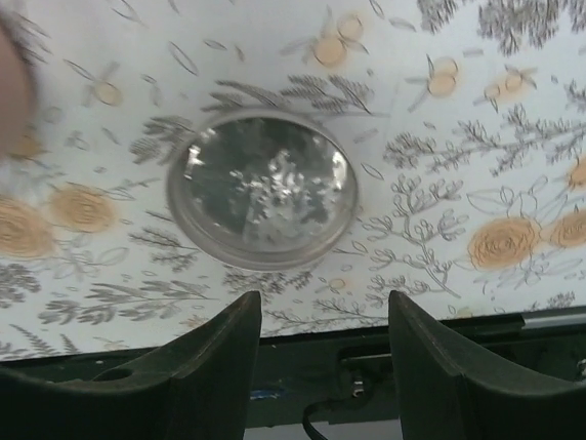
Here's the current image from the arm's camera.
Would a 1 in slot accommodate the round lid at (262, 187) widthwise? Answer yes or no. No
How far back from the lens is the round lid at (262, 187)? About 19.0 cm from the camera.
